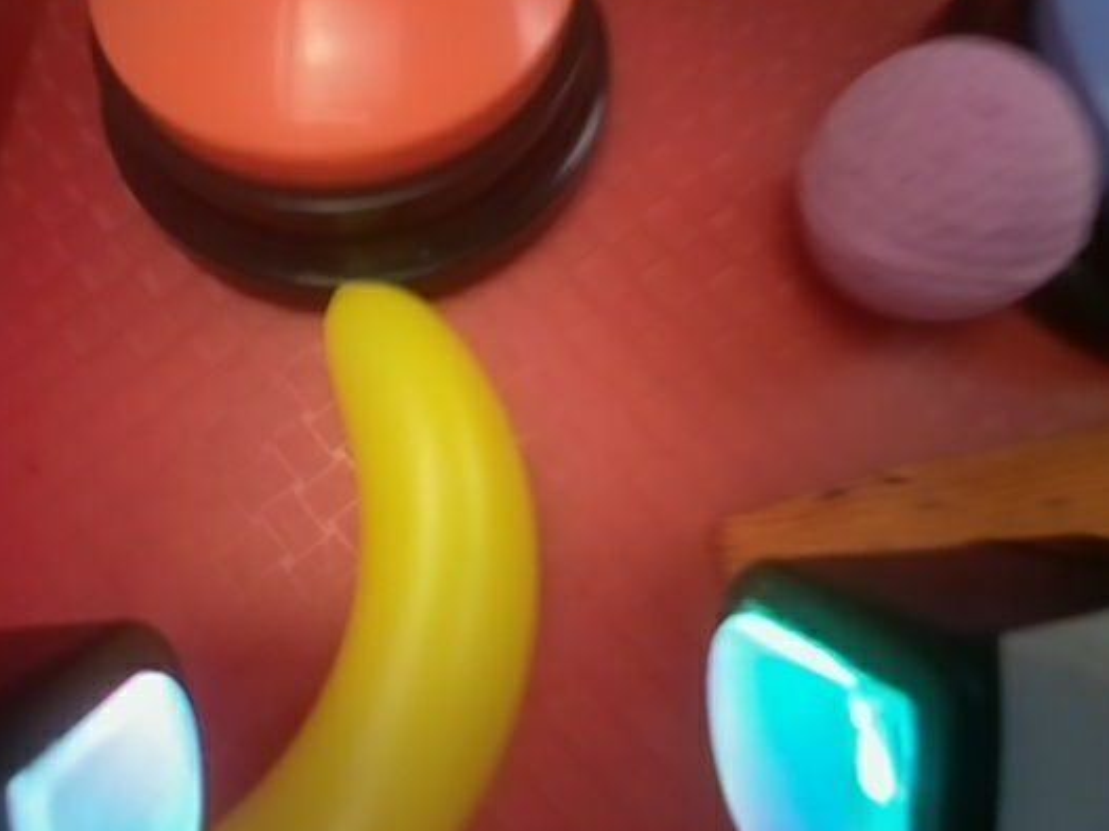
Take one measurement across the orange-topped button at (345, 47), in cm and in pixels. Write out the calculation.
True size ≈ 6.2 cm
Opposite edges: (99, 47), (558, 47)
Apparent size = 558 - 99 = 459 px
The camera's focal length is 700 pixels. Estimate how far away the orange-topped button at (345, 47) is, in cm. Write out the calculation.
Depth = focal length * true size / apparent size = 700 * 6.2 / 459 = 9.5 cm
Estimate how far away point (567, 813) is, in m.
0.104
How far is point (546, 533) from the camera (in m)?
0.112
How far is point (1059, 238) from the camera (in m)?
0.087
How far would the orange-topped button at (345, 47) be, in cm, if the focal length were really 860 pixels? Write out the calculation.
Depth = focal length * true size / apparent size = 860 * 6.2 / 459 = 11.6 cm
